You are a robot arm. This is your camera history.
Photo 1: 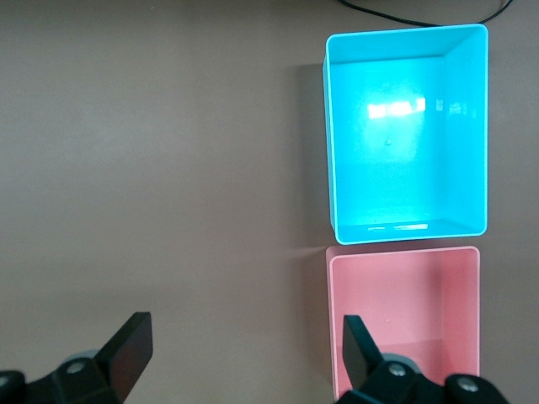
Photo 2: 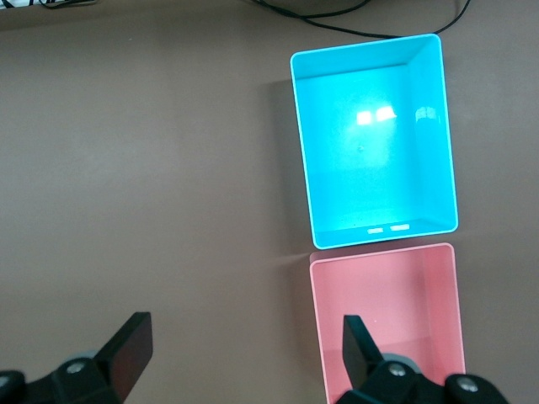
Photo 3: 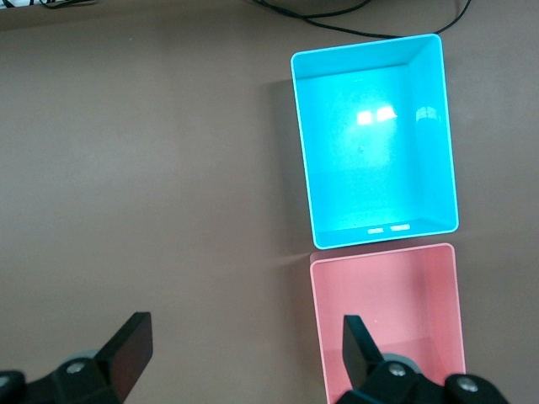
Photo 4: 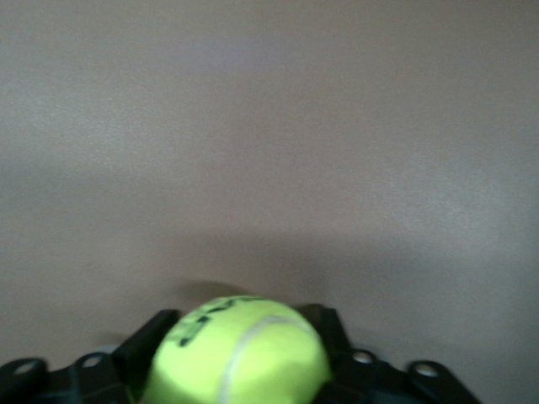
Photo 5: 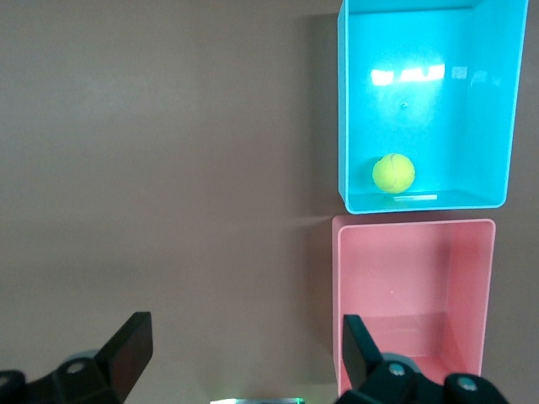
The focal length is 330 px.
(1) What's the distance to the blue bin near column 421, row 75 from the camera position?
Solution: 54.5cm
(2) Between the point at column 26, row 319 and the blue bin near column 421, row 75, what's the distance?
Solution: 85.2cm
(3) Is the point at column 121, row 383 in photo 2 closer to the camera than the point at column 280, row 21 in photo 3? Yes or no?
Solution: yes
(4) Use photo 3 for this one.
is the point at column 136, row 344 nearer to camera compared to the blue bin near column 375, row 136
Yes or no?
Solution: yes
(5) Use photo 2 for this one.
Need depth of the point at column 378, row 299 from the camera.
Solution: 63.9cm
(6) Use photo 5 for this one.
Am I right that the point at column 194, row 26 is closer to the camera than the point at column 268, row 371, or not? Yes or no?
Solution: yes
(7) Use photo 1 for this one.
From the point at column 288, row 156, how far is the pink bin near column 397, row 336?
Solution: 40.9cm
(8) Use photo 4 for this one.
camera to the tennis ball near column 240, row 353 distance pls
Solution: 10.1cm
